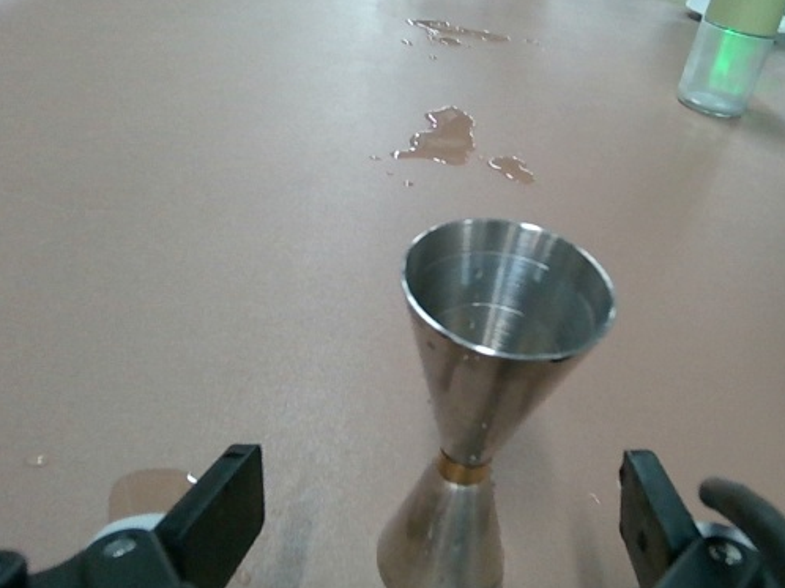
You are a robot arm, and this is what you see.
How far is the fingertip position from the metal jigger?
2.1 inches
